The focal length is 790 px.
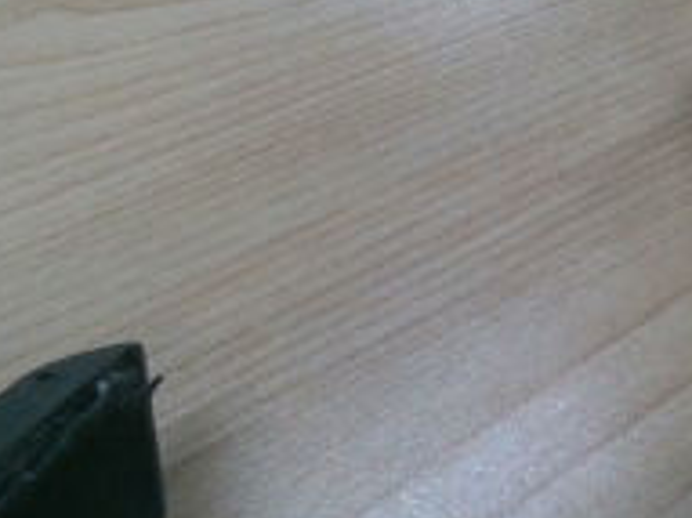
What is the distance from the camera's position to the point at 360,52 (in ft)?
0.46

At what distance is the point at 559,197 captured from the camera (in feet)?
0.40

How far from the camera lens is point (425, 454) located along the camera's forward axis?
0.10 meters

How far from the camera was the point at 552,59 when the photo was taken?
0.443 ft

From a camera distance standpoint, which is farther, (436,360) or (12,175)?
(12,175)

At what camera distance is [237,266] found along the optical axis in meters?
0.12

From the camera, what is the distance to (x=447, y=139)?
129 mm

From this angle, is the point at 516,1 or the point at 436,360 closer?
the point at 436,360

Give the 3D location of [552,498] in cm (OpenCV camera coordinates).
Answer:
(2.7, 3.2, 10.0)

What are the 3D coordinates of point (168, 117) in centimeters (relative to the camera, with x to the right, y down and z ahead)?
(-2.8, -2.3, 13.7)

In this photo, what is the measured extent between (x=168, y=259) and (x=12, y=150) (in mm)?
34

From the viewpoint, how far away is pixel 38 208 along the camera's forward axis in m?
0.13

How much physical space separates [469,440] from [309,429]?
0.87 inches

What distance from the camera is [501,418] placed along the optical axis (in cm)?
10.6

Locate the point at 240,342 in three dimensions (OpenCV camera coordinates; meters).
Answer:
(-0.015, 0.012, 0.116)

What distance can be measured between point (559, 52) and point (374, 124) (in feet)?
0.12

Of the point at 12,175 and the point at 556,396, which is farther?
the point at 12,175

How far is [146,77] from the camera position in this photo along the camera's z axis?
141 mm

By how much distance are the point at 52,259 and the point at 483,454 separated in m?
0.07

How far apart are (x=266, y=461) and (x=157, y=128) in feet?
0.20
